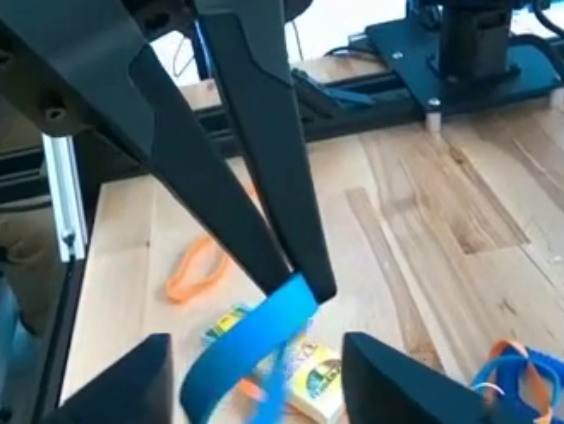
The yellow box at 306,383 is located 20 centimetres from the end effector's fingertips.
